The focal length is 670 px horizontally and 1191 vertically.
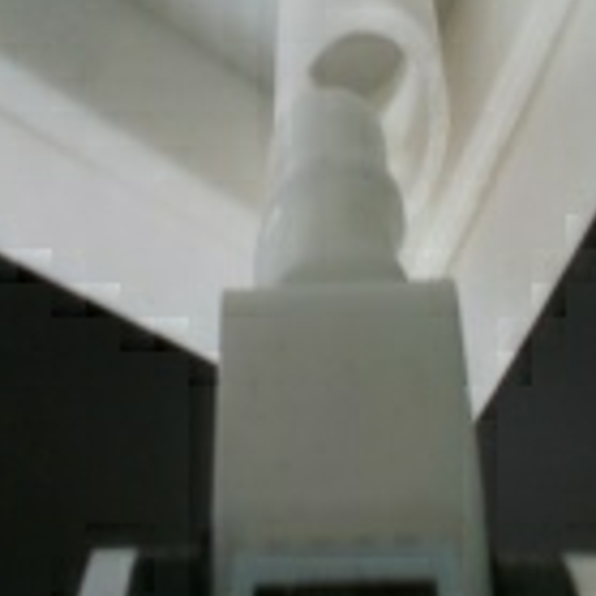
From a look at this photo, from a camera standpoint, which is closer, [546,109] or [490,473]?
[546,109]

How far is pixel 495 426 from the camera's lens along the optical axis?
0.21 metres

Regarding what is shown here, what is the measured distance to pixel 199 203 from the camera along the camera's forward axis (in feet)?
0.45

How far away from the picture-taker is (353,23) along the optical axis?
12.0cm

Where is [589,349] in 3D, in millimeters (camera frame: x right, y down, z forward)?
(83, 8, 193)

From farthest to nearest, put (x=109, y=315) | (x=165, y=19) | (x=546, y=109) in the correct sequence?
(x=109, y=315)
(x=165, y=19)
(x=546, y=109)

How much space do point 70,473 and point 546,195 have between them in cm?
15.1

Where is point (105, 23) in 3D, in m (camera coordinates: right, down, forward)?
(-0.040, -0.032, 0.139)

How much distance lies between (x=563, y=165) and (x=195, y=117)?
0.07 meters

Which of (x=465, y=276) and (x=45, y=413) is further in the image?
(x=45, y=413)

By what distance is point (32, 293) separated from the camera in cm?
18.4

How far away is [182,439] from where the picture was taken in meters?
0.21

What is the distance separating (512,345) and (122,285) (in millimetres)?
86

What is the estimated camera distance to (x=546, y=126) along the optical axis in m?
0.13

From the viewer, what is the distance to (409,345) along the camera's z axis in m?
0.08

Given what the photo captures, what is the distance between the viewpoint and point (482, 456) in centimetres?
21.2

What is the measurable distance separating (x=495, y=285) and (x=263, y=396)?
0.275 ft

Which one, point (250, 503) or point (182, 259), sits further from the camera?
point (182, 259)

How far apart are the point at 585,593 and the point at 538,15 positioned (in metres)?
0.06

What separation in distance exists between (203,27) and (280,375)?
0.278 feet

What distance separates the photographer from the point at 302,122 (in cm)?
9.7

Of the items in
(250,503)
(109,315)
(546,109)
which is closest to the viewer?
(250,503)

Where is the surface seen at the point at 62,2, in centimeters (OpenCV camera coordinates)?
(-4.7, -3.4, 13.5)
